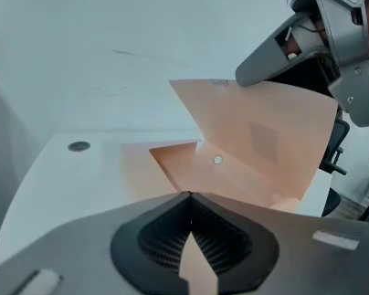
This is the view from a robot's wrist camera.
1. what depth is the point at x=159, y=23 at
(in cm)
around 40.2cm
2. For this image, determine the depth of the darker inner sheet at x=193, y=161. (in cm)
around 41.0cm
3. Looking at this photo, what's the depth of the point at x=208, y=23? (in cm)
around 48.6cm
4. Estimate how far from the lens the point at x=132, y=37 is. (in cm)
around 38.9cm
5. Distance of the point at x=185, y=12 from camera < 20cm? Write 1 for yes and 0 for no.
0
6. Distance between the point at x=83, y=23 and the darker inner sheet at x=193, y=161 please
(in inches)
around 23.1in
